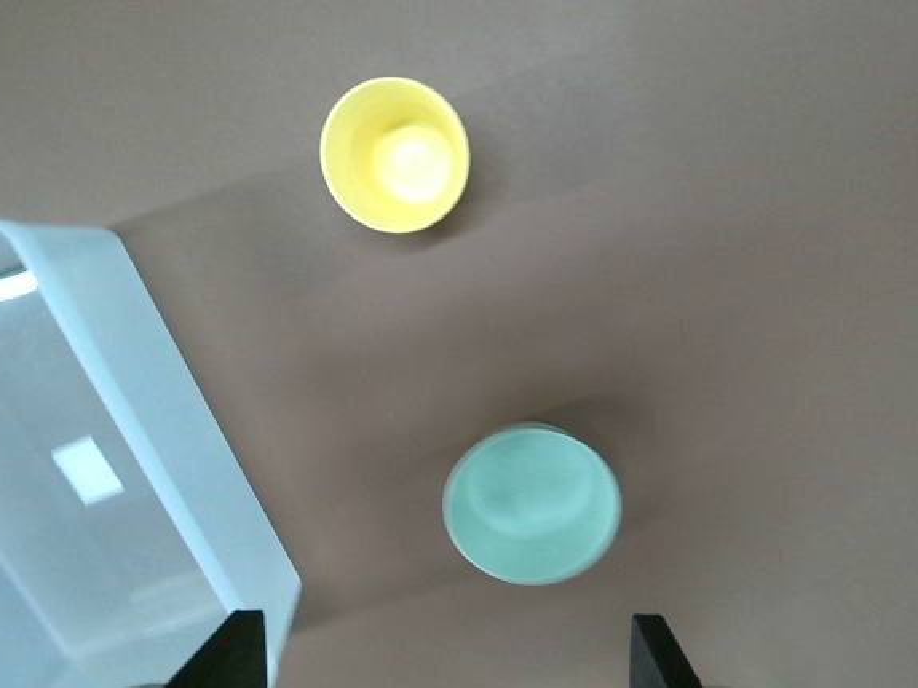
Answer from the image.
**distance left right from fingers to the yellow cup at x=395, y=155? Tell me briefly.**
Roughly 51 mm left.

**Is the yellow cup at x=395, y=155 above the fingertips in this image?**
Yes.

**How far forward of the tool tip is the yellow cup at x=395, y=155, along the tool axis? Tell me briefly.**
249 mm or so.

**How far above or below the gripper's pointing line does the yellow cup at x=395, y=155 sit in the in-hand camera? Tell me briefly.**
191 mm up in the wrist view.

